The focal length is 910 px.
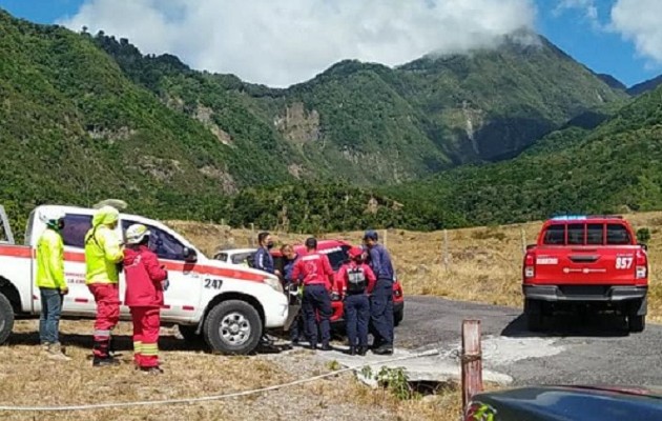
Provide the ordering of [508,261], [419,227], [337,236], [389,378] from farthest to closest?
[419,227]
[337,236]
[508,261]
[389,378]

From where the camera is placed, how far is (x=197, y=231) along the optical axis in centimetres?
4709

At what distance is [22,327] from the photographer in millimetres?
13406

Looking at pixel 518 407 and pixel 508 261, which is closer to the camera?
pixel 518 407

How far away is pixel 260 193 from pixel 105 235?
6897cm

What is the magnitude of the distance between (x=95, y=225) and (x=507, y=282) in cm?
1552

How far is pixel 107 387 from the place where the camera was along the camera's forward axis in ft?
29.1

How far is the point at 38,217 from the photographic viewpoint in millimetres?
10984

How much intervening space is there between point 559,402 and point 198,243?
40.2 m

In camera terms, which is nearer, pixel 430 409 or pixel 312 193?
pixel 430 409

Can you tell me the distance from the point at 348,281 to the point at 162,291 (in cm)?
278

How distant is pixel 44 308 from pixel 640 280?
8.28m

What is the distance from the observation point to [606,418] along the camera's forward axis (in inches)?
126

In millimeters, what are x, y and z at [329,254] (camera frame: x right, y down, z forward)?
(-25, 695, 14453)

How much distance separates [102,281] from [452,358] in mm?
4578

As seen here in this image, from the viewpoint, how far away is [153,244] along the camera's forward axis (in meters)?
11.2

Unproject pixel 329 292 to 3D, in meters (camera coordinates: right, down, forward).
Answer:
(-0.02, 1.12, 12.52)

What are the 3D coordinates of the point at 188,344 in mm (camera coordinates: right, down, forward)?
(-1967, 1850, 12531)

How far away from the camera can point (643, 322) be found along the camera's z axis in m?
13.9

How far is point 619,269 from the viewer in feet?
43.4

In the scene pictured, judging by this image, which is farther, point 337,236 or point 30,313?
point 337,236

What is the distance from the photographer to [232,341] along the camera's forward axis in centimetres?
1144

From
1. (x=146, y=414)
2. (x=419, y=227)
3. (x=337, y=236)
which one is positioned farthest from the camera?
(x=419, y=227)
